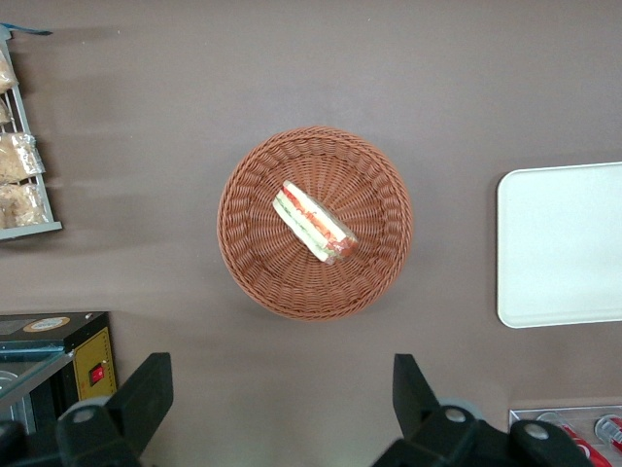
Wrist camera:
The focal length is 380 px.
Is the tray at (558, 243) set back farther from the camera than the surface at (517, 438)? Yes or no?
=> yes
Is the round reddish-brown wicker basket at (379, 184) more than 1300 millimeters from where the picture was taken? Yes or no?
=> no
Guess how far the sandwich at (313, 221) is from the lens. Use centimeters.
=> approximately 52.0 centimeters
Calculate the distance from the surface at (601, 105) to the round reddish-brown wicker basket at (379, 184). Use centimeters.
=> approximately 37.0 centimeters
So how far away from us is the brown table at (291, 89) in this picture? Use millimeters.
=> approximately 587 millimeters
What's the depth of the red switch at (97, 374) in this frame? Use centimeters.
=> approximately 60.0 centimeters
